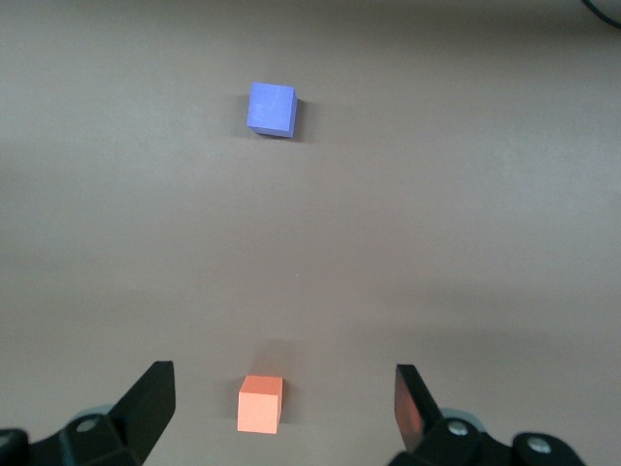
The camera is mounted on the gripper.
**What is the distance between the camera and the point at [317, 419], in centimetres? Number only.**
62.0

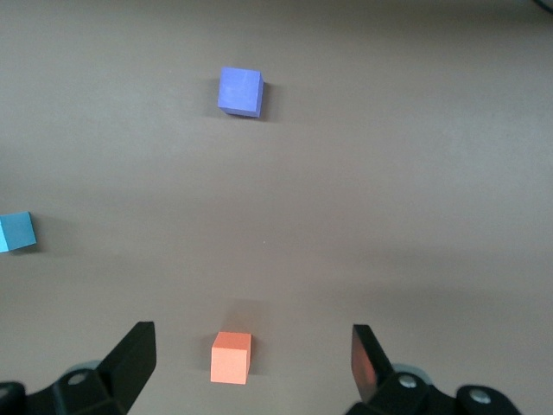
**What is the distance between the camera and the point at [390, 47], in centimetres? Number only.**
54.4

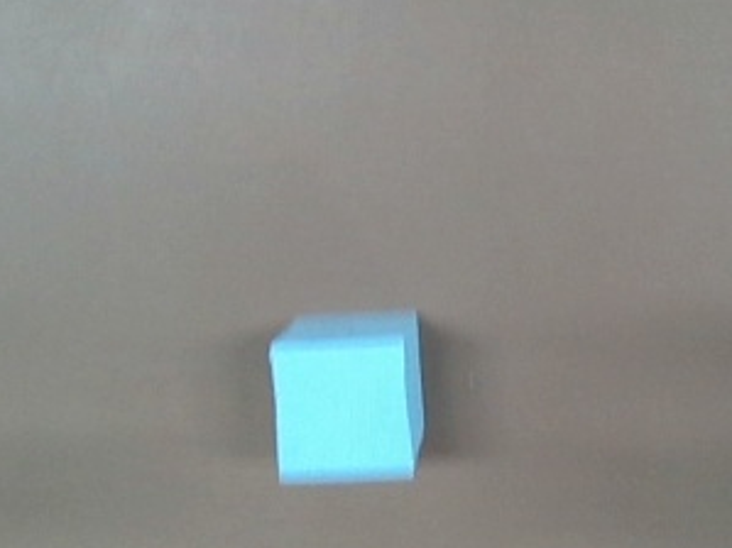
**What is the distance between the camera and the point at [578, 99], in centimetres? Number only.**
43.2

